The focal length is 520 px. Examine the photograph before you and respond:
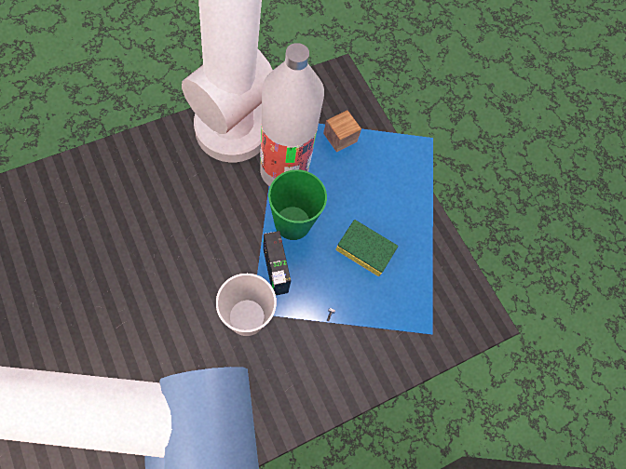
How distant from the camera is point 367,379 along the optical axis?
0.83 meters

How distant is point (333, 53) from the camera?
71.83 inches

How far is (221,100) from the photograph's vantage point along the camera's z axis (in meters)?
0.79

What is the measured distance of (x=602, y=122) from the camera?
1.83m

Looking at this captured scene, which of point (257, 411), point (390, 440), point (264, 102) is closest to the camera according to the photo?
point (264, 102)

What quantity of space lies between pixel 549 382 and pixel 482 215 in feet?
1.71

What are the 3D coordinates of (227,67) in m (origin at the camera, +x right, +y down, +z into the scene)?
(-0.121, -0.237, 0.735)

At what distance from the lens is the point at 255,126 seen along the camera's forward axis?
0.94m

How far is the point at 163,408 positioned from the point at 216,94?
1.641 feet

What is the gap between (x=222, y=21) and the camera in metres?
0.65

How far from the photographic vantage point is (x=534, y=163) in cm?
174.5

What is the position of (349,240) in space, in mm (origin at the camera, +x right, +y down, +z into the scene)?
(61, 10, 881)

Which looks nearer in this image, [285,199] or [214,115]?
[214,115]

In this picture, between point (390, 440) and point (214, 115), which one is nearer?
point (214, 115)

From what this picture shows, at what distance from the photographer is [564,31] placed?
196.9 centimetres

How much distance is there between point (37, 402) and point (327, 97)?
0.76 meters

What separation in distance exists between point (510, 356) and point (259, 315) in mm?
946
